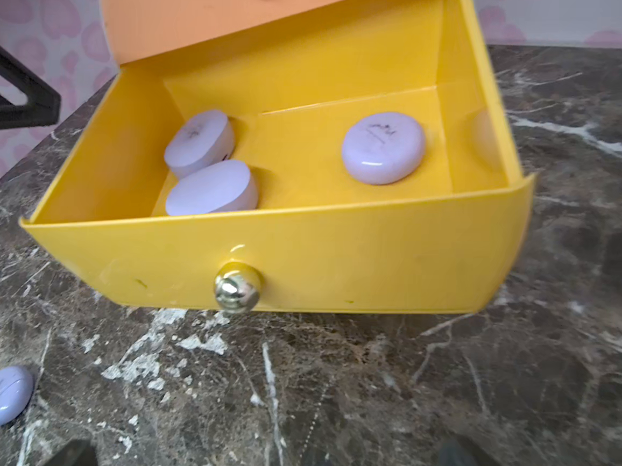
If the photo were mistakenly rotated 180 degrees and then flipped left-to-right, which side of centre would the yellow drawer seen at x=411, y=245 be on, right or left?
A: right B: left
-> A: right
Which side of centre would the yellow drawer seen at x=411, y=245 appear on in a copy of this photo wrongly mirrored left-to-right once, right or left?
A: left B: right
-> A: left
